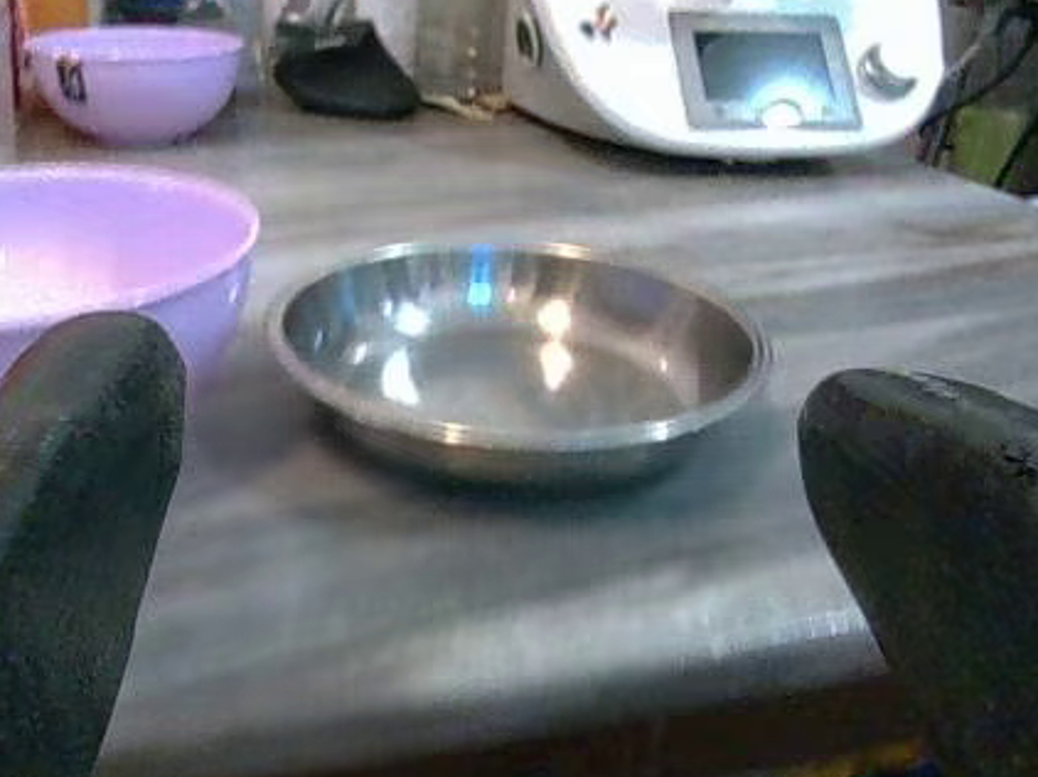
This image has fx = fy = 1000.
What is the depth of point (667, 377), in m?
0.342
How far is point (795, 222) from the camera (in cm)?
54.7
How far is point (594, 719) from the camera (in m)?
0.228
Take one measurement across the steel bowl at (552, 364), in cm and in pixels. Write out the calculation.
Real size ≈ 14.5 cm
Edge pixels: (278, 361), (765, 368)
Size in pixels = √((765 - 278)² + (368 - 361)²) = 487 px
